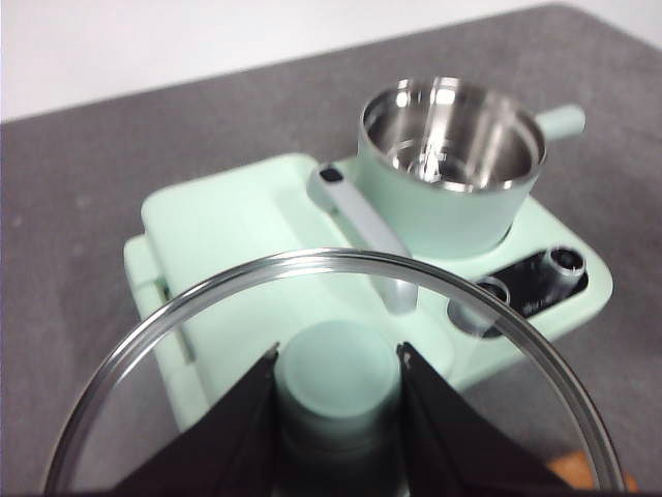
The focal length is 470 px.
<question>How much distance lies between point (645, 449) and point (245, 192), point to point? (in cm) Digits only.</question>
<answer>38.6</answer>
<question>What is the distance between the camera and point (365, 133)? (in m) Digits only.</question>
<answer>0.386</answer>
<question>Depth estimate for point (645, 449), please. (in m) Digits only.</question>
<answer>0.368</answer>
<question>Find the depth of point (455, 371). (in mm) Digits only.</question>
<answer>337</answer>
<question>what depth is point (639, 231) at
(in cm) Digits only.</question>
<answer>52.8</answer>
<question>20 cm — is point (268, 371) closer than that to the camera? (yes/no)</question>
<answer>Yes</answer>
